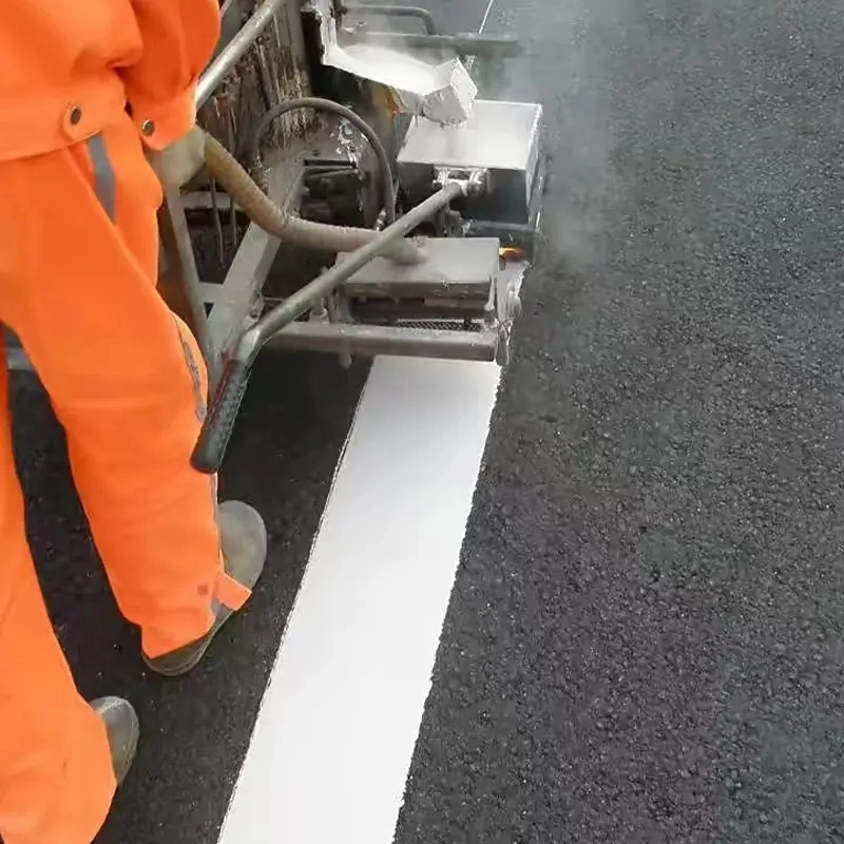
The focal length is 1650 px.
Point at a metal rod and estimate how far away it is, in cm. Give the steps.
Position in the image: (387, 341)
Edge pixels: (271, 337), (497, 345)
Apparent size = √((497 - 271)² + (345 - 337)²) = 226 px
Real size ≈ 31.2 cm
Depth = focal length × real size / apparent size = 1650 × 31.2 / 226 = 227.8 cm
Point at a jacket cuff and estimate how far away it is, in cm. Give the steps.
Position in the image: (166, 118)
Edge pixels: (140, 132), (195, 102)
Apparent size = √((195 - 140)² + (132 - 102)²) = 63 px
Real size ≈ 6.3 cm
Depth = focal length × real size / apparent size = 1650 × 6.3 / 63 = 165.0 cm
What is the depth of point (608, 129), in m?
2.79
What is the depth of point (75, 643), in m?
2.15
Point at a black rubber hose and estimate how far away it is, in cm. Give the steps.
Position in the image: (352, 120)
Edge pixels: (273, 107), (391, 171)
Apparent size = √((391 - 273)² + (171 - 107)²) = 134 px
Real size ≈ 18.3 cm
Depth = focal length × real size / apparent size = 1650 × 18.3 / 134 = 225.3 cm
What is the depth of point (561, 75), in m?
2.91
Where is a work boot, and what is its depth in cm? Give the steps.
Position in the image: (238, 567)
Edge pixels: (175, 676), (255, 512)
Apparent size = √((255 - 175)² + (676 - 512)²) = 182 px
Real size ≈ 24.2 cm
Depth = focal length × real size / apparent size = 1650 × 24.2 / 182 = 219.4 cm
